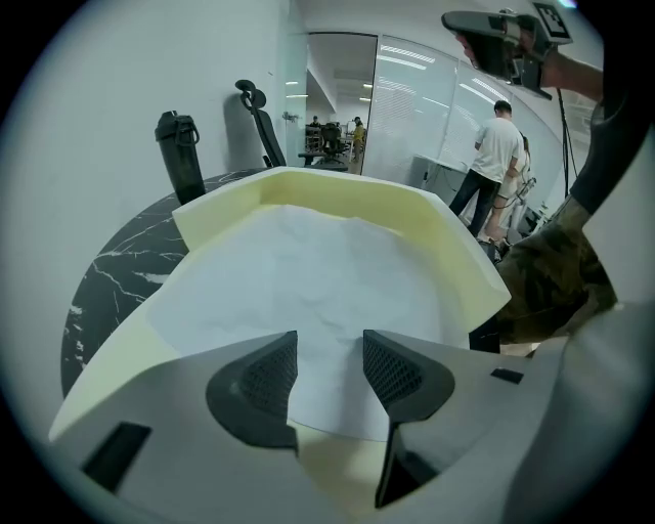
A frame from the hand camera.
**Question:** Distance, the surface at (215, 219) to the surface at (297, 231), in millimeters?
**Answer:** approx. 114 millimeters

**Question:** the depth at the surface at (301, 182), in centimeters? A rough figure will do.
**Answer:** approx. 25 centimeters

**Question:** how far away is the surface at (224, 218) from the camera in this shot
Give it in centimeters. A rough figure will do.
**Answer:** approx. 19 centimeters

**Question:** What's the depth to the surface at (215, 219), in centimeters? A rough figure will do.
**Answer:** approx. 17 centimeters

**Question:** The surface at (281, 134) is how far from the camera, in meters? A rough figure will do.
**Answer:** approx. 1.28 meters

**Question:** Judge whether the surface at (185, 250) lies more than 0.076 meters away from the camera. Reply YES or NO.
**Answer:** YES

